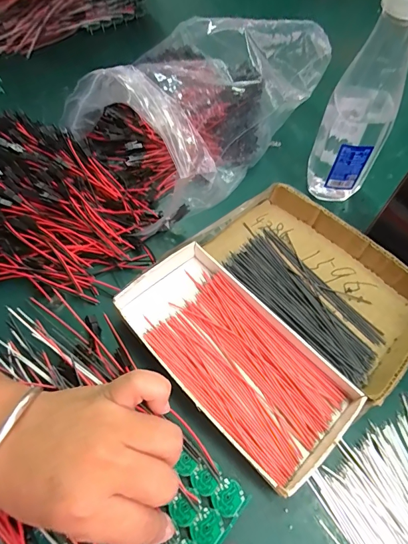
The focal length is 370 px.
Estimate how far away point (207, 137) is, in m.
0.338
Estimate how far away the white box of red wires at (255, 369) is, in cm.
29.2
